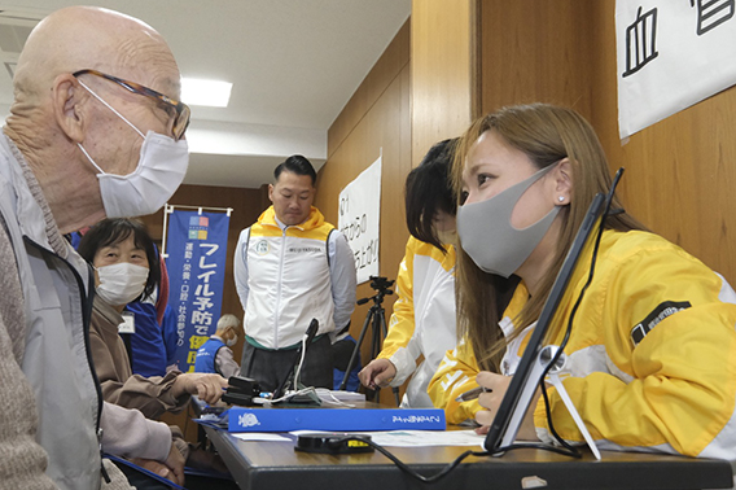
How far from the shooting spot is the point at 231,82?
564 centimetres

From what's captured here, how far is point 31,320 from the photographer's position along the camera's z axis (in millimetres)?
834

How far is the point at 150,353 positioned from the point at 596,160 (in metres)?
1.95

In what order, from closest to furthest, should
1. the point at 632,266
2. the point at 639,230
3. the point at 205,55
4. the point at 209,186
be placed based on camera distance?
1. the point at 632,266
2. the point at 639,230
3. the point at 205,55
4. the point at 209,186

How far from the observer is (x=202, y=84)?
5.70 meters

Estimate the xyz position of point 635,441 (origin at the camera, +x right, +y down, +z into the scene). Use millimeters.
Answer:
(341, 250, 824)

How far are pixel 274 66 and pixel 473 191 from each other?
4.37m

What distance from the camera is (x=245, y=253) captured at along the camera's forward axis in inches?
169

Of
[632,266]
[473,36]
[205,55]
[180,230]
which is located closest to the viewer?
[632,266]

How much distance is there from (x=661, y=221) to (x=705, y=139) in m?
0.26

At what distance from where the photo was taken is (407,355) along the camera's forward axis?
2274 millimetres

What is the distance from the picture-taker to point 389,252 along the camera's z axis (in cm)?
443

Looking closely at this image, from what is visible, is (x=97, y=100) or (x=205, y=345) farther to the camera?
(x=205, y=345)

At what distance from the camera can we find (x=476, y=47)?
2.27m

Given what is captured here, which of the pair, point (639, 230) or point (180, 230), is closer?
point (639, 230)

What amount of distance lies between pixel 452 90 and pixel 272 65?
124 inches

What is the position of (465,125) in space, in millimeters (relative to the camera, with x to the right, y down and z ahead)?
(348, -426, 2318)

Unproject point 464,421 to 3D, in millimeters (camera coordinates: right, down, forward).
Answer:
(195, 358, 1309)

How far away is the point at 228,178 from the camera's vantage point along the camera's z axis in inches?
318

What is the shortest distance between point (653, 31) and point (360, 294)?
3651 millimetres

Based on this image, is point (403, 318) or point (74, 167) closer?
point (74, 167)

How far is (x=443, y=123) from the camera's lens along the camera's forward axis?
2587mm

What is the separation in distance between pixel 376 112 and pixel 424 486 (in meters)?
4.67
